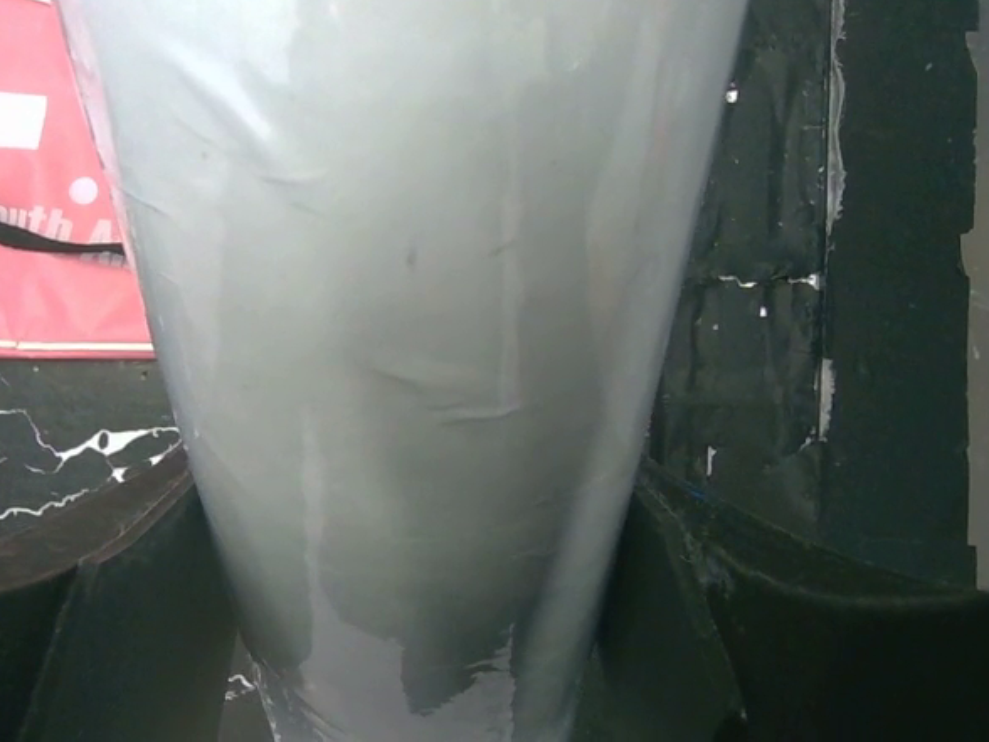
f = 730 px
I need to know whether the tube located at (401, 115) is less than 5 centimeters from the hand's fingertips.

no

